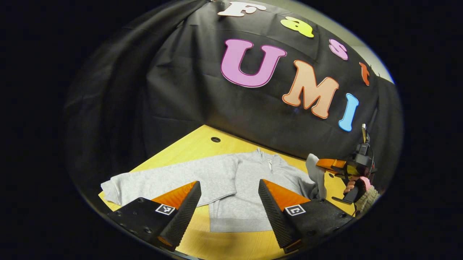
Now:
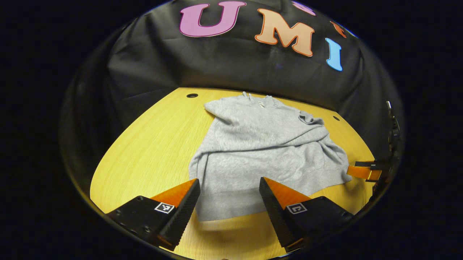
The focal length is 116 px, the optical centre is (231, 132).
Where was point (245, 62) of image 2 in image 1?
[268, 120]
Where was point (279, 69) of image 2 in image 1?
[294, 130]
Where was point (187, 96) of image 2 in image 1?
[211, 138]
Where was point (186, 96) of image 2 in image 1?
[210, 138]
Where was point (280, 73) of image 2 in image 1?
[294, 134]
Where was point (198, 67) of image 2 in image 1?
[227, 114]
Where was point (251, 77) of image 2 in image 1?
[268, 133]
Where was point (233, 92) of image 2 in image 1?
[249, 145]
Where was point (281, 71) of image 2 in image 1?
[295, 132]
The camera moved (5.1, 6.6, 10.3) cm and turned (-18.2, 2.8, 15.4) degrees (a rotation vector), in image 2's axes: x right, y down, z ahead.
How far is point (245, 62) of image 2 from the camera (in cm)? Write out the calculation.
In image 1: (268, 120)
Lens distortion: too large to triangulate
Estimated depth ≈ 44.2 cm
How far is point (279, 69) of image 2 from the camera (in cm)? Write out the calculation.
In image 1: (294, 130)
Lens distortion: too large to triangulate
Estimated depth ≈ 45.3 cm
